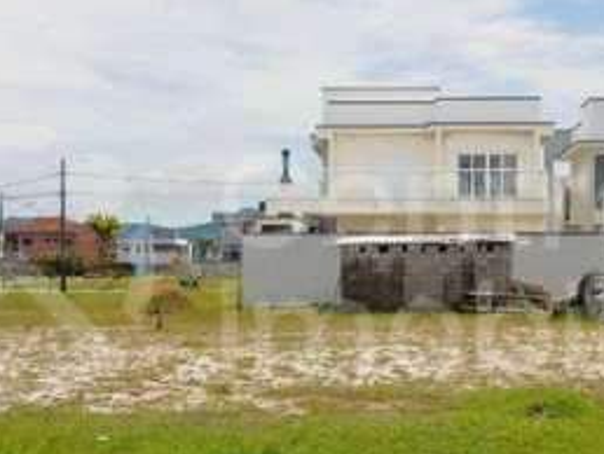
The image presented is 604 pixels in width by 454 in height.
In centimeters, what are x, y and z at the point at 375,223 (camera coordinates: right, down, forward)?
(268, -11, 3693)

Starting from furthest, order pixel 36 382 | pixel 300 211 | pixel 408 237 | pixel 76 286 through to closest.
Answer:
pixel 76 286 > pixel 300 211 > pixel 408 237 > pixel 36 382

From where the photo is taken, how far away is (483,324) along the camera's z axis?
2119 centimetres

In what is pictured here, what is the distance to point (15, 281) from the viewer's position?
5612cm

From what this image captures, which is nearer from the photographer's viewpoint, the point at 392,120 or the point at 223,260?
the point at 392,120

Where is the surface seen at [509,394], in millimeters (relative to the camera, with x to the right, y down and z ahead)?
(2188, 1767, 10658)

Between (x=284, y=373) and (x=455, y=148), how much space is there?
82.8 feet

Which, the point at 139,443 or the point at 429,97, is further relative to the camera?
the point at 429,97

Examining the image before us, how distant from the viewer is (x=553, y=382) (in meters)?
11.8

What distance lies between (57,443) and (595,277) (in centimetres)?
1632

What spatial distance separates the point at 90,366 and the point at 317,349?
11.8 ft

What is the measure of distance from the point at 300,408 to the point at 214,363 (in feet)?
14.1

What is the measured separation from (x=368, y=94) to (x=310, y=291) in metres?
13.7

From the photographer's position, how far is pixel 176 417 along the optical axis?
966 centimetres

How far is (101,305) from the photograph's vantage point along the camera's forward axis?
3147cm

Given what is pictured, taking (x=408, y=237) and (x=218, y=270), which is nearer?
(x=408, y=237)

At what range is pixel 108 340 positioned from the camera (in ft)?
60.9

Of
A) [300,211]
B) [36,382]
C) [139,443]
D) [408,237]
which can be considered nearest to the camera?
[139,443]

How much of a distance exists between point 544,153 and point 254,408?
29.6 m

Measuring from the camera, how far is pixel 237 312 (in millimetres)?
25434

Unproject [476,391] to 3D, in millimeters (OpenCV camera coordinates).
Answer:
(1896, 1793, 10997)

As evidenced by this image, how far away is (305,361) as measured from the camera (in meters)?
14.4

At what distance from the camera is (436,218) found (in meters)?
36.9
